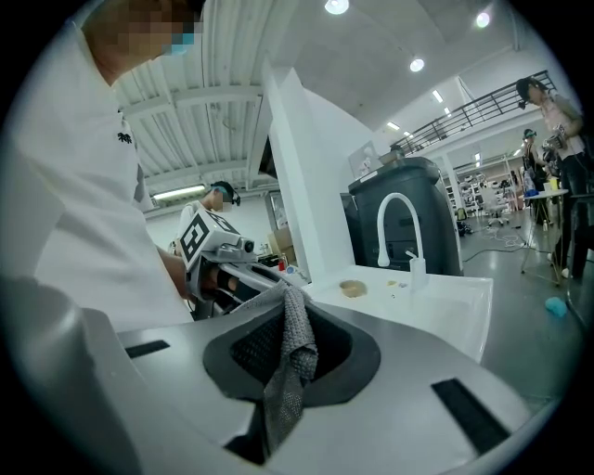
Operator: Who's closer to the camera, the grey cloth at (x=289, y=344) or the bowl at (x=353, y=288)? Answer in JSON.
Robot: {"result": "grey cloth"}
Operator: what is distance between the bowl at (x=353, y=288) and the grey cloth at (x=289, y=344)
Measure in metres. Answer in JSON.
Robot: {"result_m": 0.652}
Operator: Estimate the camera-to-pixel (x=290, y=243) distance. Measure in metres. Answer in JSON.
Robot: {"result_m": 1.934}
